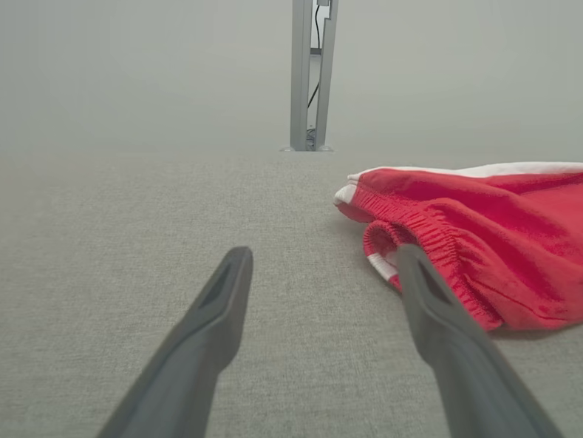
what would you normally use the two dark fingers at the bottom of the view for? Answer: they're used for gripping and picking things up.
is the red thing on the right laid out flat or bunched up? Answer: it's bunched up and rumpled.
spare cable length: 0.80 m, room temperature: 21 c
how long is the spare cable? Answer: the spare cable is 0.80 m long.
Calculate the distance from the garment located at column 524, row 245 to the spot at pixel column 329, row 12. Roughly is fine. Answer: It comes to 22 inches.
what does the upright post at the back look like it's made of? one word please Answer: metal
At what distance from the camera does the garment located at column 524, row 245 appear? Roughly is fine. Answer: The depth is 7 inches.
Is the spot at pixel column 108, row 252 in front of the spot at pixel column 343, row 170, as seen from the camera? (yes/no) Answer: Yes.
